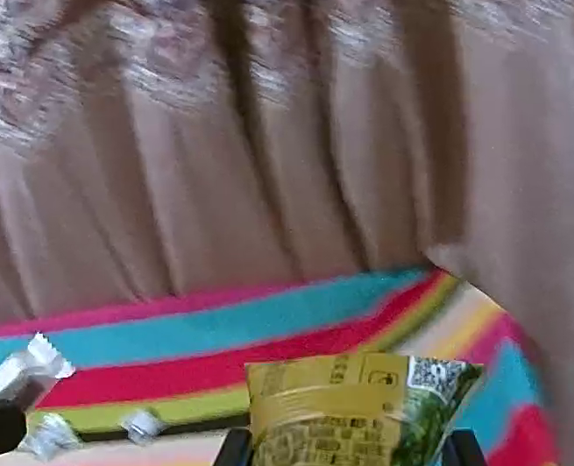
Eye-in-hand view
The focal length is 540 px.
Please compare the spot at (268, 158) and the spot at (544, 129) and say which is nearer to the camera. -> The spot at (544, 129)
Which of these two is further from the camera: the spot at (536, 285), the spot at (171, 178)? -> The spot at (171, 178)
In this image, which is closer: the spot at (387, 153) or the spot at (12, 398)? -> The spot at (12, 398)
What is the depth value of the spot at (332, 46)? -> 693 mm
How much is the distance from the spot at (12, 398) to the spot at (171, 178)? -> 630 mm
